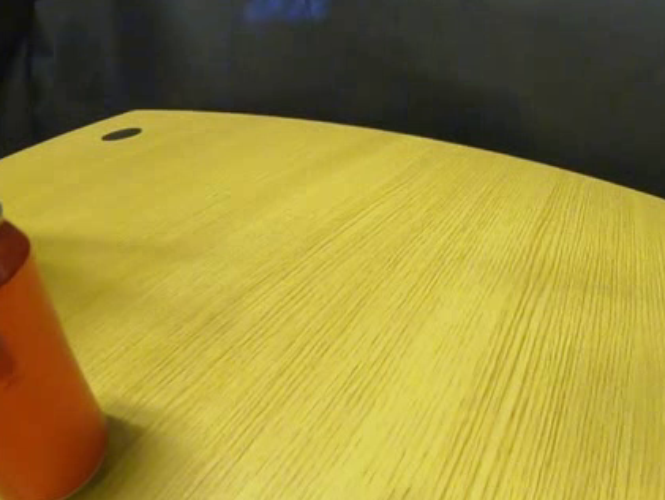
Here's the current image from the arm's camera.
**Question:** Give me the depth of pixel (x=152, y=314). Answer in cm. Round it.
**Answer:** ~28cm

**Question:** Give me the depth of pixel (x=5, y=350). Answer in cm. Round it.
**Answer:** ~13cm

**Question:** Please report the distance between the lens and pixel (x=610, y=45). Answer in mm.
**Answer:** ~527mm

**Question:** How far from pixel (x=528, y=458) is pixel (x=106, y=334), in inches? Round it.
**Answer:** ~9in

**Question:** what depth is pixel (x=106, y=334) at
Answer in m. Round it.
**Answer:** ~0.27m

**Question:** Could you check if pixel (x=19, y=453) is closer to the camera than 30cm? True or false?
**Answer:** true

